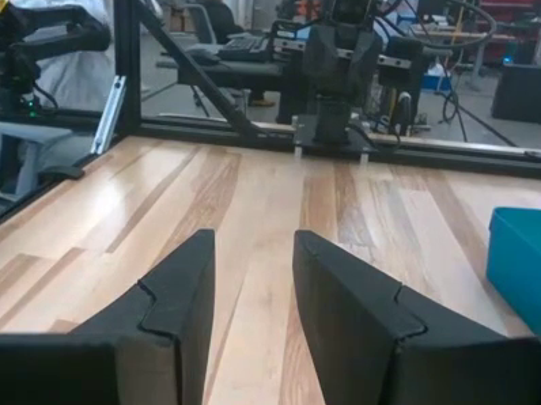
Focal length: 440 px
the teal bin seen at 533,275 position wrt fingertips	right: 24.8 cm, down: 14.7 cm, forward: 20.5 cm
